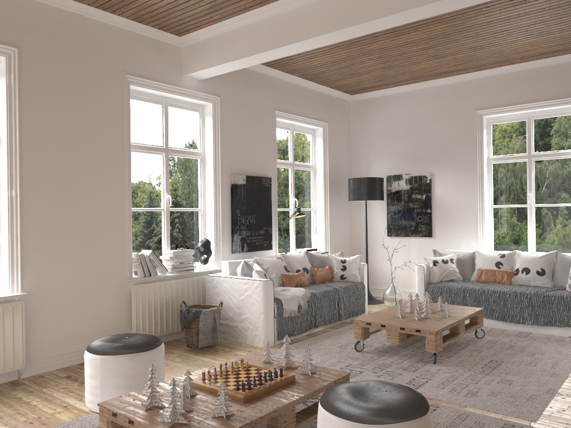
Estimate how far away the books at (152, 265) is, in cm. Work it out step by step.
Edges: (148, 254), (156, 275)
Actual size: about 22.3 cm
Size in pixels = sqrt((156 - 148)^2 + (275 - 254)^2) = 22 px
Focal length: about 490 px
Depth = focal length * actual size / size in pixels = 490 * 22.3 / 22 = 496.7 cm
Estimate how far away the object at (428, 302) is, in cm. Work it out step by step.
Edges: (427, 291), (431, 313)
Actual size: about 21.2 cm
Size in pixels = sqrt((431 - 427)^2 + (313 - 291)^2) = 22 px
Depth = focal length * actual size / size in pixels = 490 * 21.2 / 22 = 472.2 cm
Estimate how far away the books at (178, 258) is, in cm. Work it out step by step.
Edges: (160, 257), (193, 258)
Actual size: about 35.2 cm
Size in pixels = sqrt((193 - 160)^2 + (258 - 257)^2) = 33 px
Depth = focal length * actual size / size in pixels = 490 * 35.2 / 33 = 522.7 cm
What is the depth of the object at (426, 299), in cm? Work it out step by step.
Edges: (426, 291), (424, 308)
Actual size: about 16.6 cm
Size in pixels = sqrt((426 - 424)^2 + (308 - 291)^2) = 17 px
Depth = focal length * actual size / size in pixels = 490 * 16.6 / 17 = 478.5 cm
